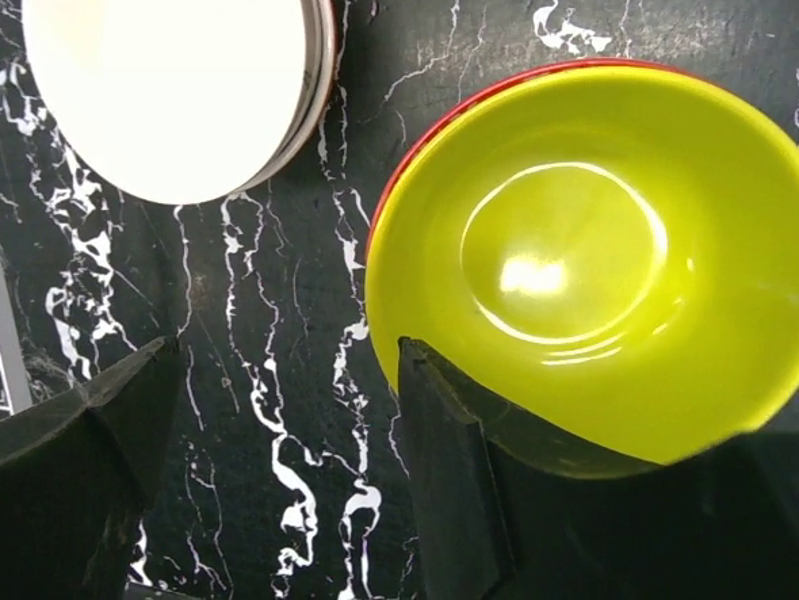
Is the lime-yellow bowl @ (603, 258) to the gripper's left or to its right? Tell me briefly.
Going by the photo, right.
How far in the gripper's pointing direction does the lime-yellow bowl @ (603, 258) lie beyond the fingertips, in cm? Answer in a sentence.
I'd say 5.1cm.
